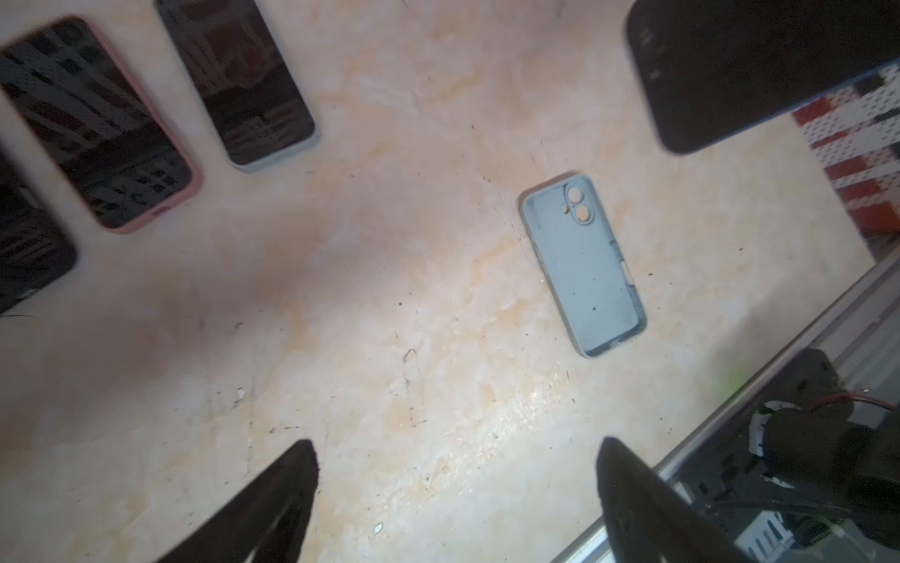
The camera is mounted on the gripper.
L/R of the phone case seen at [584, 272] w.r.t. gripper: Right
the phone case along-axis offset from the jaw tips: 199 millimeters
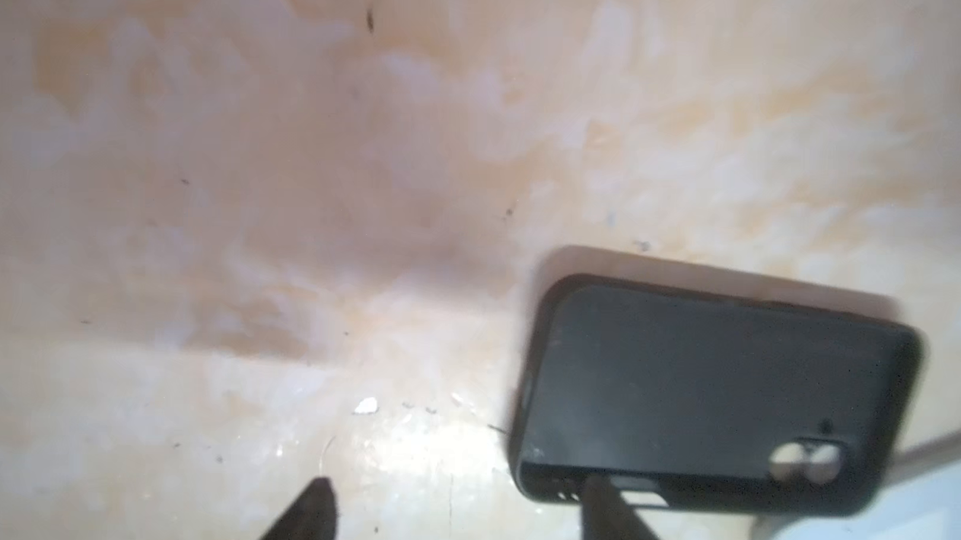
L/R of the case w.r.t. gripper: Right
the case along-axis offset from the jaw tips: 45 millimeters
